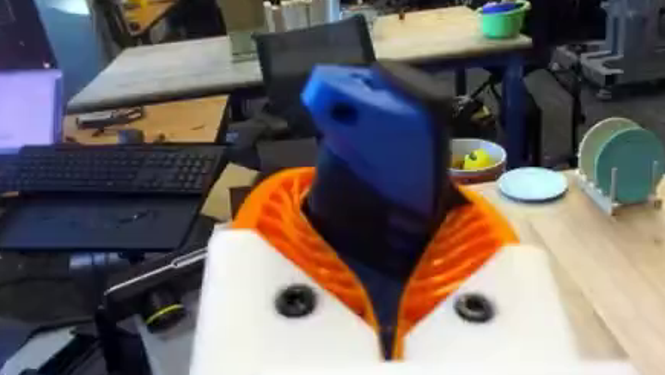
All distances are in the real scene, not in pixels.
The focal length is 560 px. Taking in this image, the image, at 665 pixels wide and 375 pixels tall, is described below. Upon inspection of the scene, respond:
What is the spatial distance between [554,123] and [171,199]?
283.8 cm

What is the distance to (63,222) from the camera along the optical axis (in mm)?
1060

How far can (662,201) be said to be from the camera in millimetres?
827

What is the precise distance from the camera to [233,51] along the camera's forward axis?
8.465 feet

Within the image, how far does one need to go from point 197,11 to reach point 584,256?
5.057 metres

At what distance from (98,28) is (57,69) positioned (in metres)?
1.484

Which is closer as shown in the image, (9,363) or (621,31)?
(9,363)

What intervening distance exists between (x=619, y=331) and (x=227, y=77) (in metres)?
1.941

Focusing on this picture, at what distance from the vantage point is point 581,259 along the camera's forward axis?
0.740m

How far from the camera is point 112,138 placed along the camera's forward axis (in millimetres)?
1837

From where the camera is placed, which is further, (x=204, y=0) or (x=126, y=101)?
(x=204, y=0)

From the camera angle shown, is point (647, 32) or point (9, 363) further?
point (647, 32)

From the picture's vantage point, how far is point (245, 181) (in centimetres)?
122.9

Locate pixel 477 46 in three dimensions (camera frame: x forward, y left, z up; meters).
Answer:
(2.192, -0.587, 0.569)

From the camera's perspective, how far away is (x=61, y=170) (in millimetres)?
1152

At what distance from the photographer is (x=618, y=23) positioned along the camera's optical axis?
143.61 inches

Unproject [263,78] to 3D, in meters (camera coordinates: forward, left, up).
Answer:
(2.114, 0.257, 0.411)
